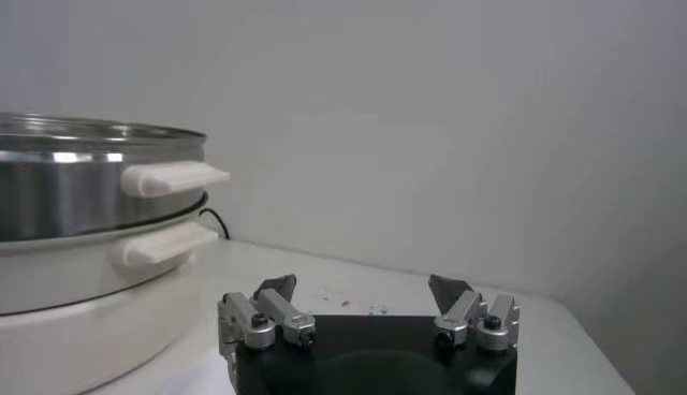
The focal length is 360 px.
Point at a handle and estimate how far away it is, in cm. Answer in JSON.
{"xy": [156, 180], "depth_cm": 28.0}
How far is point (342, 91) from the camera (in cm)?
61.5
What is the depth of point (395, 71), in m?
0.58
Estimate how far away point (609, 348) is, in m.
0.58
